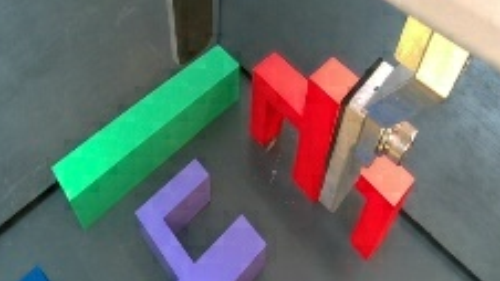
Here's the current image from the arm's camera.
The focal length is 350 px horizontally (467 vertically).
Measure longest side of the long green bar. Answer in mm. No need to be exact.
196
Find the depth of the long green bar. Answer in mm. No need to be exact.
307
